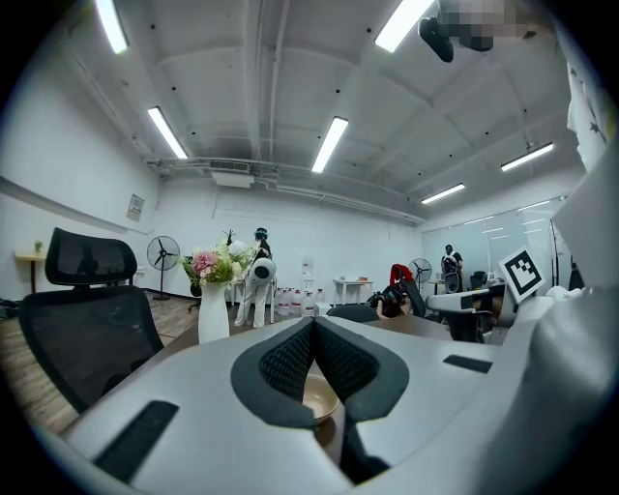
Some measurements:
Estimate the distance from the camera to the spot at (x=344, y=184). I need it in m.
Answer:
3.67 meters.
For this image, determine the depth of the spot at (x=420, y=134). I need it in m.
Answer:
2.13 meters.
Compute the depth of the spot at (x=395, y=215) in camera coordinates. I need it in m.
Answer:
4.02 meters.
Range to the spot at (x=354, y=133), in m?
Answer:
2.45 meters.
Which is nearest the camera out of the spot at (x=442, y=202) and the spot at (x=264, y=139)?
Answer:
The spot at (x=264, y=139).
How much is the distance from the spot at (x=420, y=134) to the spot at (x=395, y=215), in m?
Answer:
2.34 meters.
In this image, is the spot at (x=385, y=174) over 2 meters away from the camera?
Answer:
Yes.
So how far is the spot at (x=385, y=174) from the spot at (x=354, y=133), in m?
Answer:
1.70 meters.
